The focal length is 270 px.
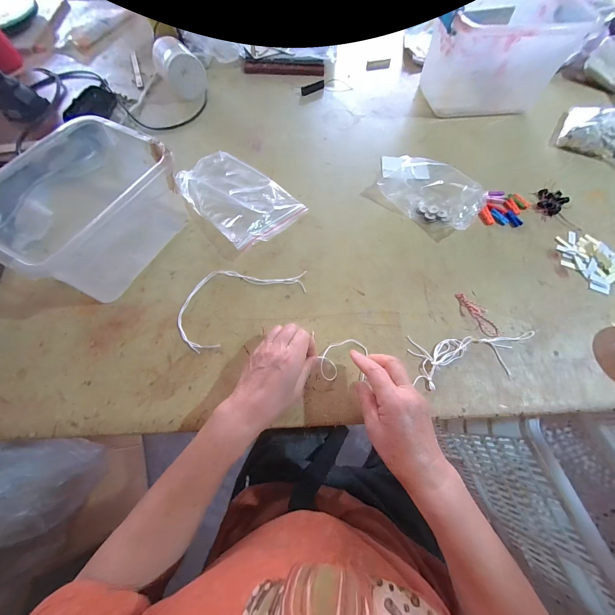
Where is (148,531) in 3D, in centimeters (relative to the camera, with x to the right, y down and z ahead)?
(-15.7, 22.1, 26.2)

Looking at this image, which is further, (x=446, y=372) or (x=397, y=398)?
(x=446, y=372)

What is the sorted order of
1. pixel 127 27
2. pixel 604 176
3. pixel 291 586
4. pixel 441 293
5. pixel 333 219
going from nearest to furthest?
pixel 291 586 < pixel 441 293 < pixel 333 219 < pixel 604 176 < pixel 127 27

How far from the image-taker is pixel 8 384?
1.144 feet

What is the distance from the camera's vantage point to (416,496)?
0.826 feet

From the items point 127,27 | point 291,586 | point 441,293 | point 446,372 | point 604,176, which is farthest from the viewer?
point 127,27

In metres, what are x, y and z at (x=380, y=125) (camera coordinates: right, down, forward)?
(0.164, -0.409, 0.596)

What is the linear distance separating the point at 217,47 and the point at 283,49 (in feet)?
0.568

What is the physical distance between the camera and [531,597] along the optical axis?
9.60 inches

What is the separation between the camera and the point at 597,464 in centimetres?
70.8

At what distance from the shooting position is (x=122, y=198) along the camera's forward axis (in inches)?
13.51

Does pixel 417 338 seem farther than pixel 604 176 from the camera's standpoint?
No

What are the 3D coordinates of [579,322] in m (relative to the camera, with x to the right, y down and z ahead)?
(0.412, 0.023, 0.401)

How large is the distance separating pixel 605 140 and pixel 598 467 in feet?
2.626

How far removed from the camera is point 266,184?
479 mm

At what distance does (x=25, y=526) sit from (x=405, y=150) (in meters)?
1.039

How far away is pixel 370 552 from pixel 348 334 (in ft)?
0.818

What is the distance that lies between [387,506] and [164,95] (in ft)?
3.196

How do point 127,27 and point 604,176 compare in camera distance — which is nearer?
point 604,176

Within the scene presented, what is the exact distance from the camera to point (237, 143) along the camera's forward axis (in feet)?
1.869

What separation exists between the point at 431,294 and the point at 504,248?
16.9 centimetres

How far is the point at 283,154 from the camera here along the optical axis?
54.9 cm

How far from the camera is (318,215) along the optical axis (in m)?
0.479
